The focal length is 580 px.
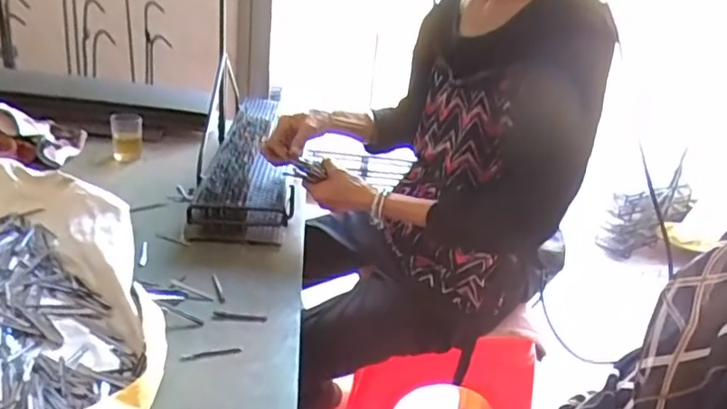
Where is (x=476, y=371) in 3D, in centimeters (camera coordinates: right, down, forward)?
(19.9, 29.3, 102.6)

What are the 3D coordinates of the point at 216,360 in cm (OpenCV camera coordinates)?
(-16.8, 17.9, 66.9)

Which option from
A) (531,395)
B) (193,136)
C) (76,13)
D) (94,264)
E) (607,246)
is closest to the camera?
(94,264)

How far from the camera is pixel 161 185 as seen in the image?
3.705 feet

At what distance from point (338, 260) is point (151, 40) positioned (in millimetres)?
1153

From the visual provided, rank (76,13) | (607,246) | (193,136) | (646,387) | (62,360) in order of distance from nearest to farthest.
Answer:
(646,387) < (62,360) < (193,136) < (76,13) < (607,246)

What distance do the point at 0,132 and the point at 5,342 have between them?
2.127ft

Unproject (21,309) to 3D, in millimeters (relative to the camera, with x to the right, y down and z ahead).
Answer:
(-412, 126, 702)

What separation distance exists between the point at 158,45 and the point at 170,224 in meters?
1.16

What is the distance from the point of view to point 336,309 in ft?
3.04

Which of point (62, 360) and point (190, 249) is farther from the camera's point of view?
point (190, 249)

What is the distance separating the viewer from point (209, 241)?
927mm

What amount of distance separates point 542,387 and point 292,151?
0.65m

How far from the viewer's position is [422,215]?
0.93 metres

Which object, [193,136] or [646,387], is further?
[193,136]

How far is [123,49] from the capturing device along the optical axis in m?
1.88

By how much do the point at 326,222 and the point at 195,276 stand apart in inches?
15.48

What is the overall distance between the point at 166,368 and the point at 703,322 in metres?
0.55

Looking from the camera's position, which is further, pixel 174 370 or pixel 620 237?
pixel 620 237

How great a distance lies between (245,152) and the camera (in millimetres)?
1093

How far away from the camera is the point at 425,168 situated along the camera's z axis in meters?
1.01

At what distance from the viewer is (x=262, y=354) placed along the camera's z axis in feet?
2.23

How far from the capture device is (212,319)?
2.407 ft
